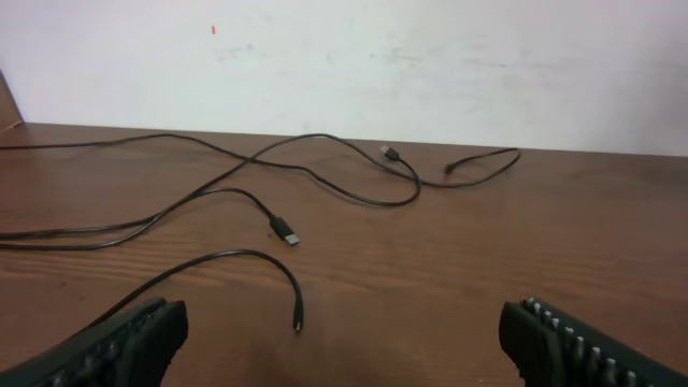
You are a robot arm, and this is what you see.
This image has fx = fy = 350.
please estimate depth for the surface at <505, 92>
58 cm
please estimate depth for the surface at <163, 212>
40 cm
please estimate depth for the surface at <135, 235>
37 cm
please estimate depth for the surface at <474, 181>
52 cm
please estimate depth for the surface at <82, 317>
28 cm
please estimate depth for the surface at <540, 110>
59 cm
What's the distance from my viewpoint to the surface at <208, 372>?
25 cm
What's the as-the-crow-flies distance from the surface at <474, 181> to the surface at <163, 212>?
42 cm
